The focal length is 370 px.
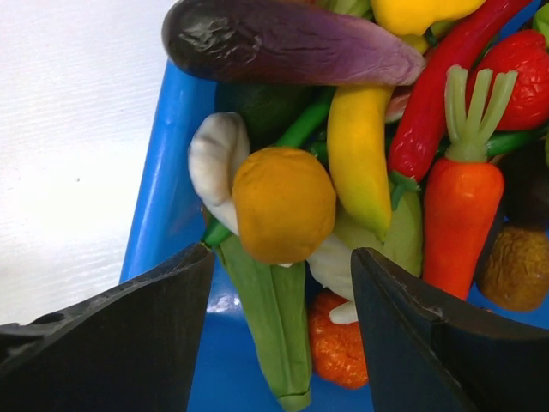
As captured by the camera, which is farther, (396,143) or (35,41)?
(35,41)

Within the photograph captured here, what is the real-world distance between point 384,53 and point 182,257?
0.16 metres

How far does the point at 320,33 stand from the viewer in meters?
0.18

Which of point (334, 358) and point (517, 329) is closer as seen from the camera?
point (517, 329)

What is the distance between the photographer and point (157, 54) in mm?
316

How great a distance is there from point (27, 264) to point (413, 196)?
30.9cm

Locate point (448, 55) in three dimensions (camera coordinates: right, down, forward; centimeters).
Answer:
(10.3, -8.9, 21.4)

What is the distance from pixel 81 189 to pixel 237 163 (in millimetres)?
167

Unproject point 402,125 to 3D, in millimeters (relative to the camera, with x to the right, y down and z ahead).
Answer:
(77, -48, 218)

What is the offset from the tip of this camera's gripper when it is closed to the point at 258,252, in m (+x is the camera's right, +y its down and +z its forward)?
(-0.010, 0.005, 0.030)

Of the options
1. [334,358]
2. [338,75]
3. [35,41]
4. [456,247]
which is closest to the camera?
[338,75]

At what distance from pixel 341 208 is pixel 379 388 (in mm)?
126

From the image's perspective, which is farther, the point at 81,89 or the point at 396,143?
the point at 81,89

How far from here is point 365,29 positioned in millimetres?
191

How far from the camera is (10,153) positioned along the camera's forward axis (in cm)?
30.7

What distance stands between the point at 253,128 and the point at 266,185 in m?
0.08

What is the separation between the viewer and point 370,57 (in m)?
0.20

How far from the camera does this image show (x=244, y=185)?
183mm

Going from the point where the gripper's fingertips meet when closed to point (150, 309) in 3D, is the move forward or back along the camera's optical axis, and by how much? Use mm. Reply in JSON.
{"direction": "back", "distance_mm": 63}

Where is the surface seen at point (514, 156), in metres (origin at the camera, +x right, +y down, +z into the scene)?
(0.163, -0.033, 0.243)

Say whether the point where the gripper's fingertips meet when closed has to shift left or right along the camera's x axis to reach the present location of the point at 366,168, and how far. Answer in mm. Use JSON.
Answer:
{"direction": "right", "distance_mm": 47}

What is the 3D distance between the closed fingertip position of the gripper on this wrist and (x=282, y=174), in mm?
42

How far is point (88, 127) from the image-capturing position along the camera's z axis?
1.028 ft

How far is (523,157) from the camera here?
237mm

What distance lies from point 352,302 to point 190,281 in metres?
0.18

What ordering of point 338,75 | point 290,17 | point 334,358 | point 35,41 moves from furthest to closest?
1. point 35,41
2. point 334,358
3. point 338,75
4. point 290,17

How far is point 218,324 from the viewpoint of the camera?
1.075 feet
